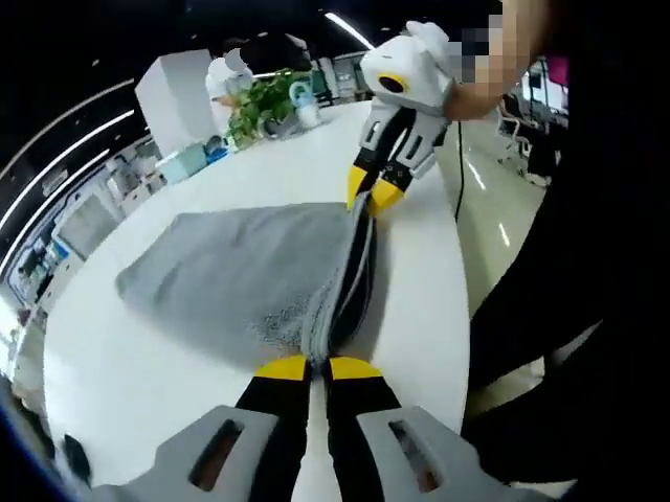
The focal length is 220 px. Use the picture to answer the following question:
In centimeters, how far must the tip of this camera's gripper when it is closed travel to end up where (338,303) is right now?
2.5

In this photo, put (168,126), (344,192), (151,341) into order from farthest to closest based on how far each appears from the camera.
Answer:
(168,126) → (344,192) → (151,341)

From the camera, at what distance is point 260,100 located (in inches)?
27.29

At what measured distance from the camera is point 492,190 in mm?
1537

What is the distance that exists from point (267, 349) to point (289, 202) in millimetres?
207

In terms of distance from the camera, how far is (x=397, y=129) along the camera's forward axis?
7.75 inches

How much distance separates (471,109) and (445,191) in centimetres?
10.7

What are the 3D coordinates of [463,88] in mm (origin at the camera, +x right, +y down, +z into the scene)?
(146, -174, 148)

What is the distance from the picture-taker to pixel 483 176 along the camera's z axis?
5.729 ft

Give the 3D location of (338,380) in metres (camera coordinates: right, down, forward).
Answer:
(0.006, 0.051, 0.079)

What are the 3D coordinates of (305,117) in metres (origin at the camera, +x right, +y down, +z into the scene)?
(-0.077, -0.537, 0.755)

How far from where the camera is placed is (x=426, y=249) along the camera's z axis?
0.171 m

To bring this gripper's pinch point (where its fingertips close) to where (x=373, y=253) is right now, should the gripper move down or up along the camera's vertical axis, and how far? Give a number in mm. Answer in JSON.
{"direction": "up", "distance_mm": 51}

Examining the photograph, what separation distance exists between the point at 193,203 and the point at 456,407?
561 mm

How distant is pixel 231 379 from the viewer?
0.404 ft

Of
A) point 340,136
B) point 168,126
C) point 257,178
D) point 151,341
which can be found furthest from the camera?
point 168,126

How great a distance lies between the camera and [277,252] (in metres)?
0.200

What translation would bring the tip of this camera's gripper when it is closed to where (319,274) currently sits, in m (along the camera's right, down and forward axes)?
(-0.001, -0.035, 0.043)

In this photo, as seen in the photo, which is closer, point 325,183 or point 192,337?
point 192,337

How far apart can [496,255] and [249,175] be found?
1.374 meters

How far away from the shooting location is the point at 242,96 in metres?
0.742

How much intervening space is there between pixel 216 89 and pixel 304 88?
0.825 metres

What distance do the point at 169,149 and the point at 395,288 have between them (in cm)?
409.4

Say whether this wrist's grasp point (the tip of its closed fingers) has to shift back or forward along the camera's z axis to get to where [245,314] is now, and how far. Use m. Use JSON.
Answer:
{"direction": "forward", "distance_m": 0.028}

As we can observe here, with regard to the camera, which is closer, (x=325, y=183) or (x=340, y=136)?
(x=325, y=183)

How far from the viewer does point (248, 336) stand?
0.454 feet

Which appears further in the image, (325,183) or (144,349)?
(325,183)
